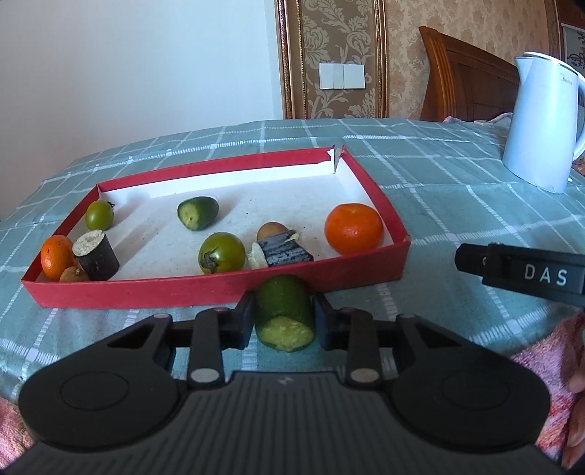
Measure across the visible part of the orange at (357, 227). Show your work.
Physical span ≈ 4.4 cm
Edge pixels: (324, 232), (382, 224)
Apparent span = √((382 − 324)² + (232 − 224)²) = 59 px
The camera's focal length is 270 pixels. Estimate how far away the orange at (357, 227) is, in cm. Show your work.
Depth = focal length × physical span / apparent span = 270 × 4.4 / 59 = 20.1 cm
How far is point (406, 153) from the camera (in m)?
0.398
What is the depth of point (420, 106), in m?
0.991
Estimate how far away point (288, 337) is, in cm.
13.5
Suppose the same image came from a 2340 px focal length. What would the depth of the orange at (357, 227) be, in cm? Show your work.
Depth = focal length × physical span / apparent span = 2340 × 4.4 / 59 = 174.5 cm
